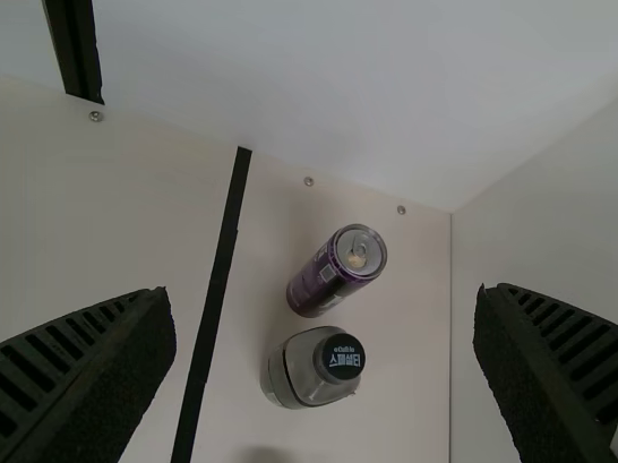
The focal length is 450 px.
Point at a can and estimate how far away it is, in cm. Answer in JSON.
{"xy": [351, 259], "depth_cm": 40.3}
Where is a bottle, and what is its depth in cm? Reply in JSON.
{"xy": [314, 369], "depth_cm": 35.9}
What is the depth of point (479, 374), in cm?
53.5
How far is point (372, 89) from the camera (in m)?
0.465
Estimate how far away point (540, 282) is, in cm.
47.7
